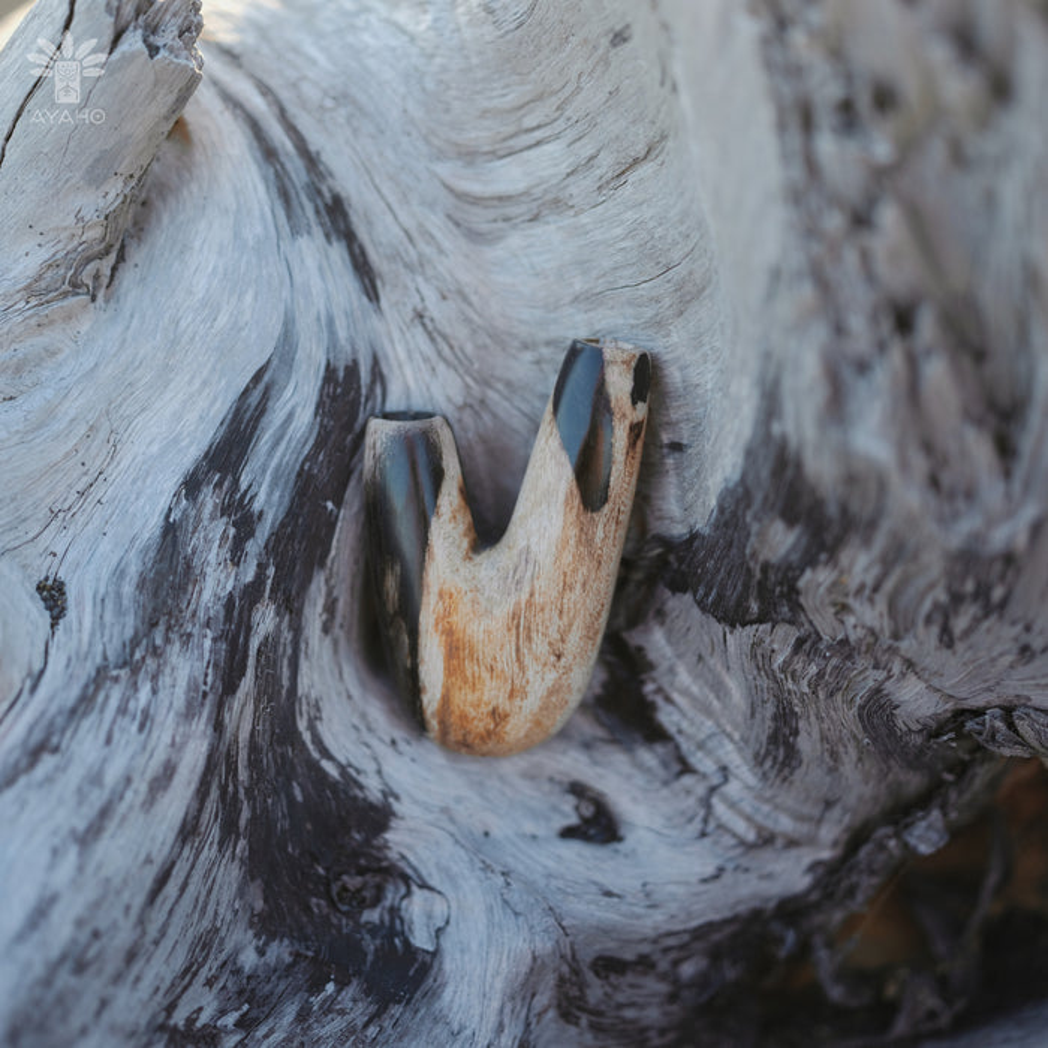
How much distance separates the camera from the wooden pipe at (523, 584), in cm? I'd say 21.2 cm.
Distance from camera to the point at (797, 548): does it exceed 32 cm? no
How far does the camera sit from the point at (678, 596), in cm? The point at (678, 596) sits about 22.5 cm away.
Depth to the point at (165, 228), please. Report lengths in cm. Looks like 23.0 cm.
